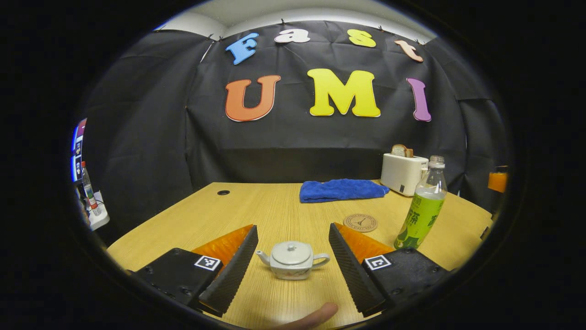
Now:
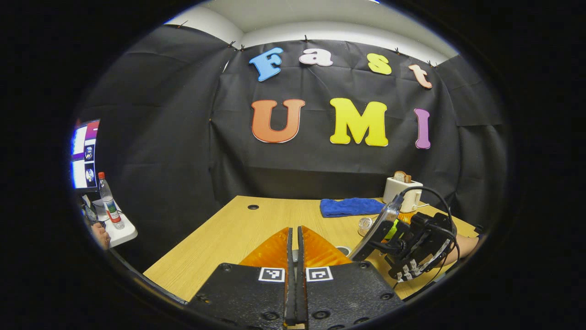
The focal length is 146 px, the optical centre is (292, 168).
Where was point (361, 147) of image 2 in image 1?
[348, 118]
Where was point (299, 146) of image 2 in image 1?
[275, 122]
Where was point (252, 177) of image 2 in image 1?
[228, 160]
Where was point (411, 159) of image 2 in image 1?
[411, 133]
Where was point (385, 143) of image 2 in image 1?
[377, 113]
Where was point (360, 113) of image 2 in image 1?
[344, 82]
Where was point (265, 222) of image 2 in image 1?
[231, 207]
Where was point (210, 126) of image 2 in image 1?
[186, 113]
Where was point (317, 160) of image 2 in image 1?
[296, 136]
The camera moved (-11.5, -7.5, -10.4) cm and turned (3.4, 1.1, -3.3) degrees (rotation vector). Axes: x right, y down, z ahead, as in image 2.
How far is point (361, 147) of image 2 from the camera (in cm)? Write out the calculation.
In image 1: (348, 118)
Lens distortion: too large to triangulate
Depth by eye ≈ 71.1 cm
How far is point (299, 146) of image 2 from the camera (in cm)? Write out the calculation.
In image 1: (275, 122)
Lens distortion: too large to triangulate
Depth by eye ≈ 75.6 cm
